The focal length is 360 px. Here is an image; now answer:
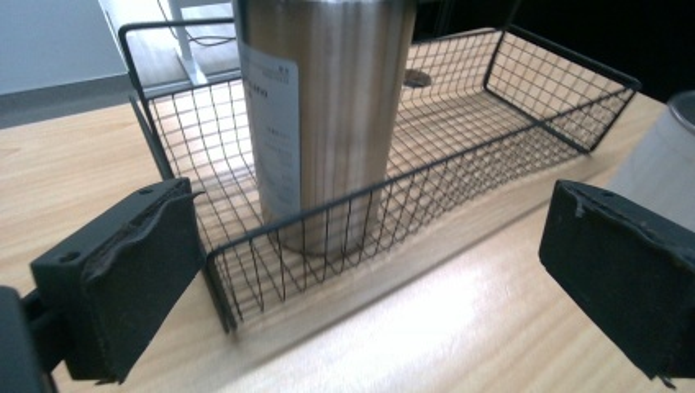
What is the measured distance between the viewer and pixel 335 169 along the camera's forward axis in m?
0.191

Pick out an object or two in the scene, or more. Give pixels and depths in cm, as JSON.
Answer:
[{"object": "steel tumbler", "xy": [328, 115], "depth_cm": 16.7}]

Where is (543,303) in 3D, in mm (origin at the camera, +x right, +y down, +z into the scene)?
(128, 70, 231)

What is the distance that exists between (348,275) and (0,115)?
69.10 inches

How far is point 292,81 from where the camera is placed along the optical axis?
6.12 inches

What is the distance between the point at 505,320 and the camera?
22.2 centimetres

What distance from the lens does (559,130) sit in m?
0.376

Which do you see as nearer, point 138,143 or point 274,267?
point 274,267

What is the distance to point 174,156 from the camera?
294mm

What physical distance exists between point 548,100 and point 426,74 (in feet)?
0.484

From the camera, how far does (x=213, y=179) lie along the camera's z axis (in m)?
0.290

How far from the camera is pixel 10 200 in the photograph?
0.263 metres

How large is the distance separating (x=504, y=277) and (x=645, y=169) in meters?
0.117

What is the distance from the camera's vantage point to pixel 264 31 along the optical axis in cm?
14.5

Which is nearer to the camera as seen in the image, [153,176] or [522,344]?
[522,344]

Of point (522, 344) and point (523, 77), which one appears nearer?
point (522, 344)

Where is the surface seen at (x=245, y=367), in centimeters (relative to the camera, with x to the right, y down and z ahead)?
(-5.6, 9.3, 19.3)

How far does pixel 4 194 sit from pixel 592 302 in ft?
1.204
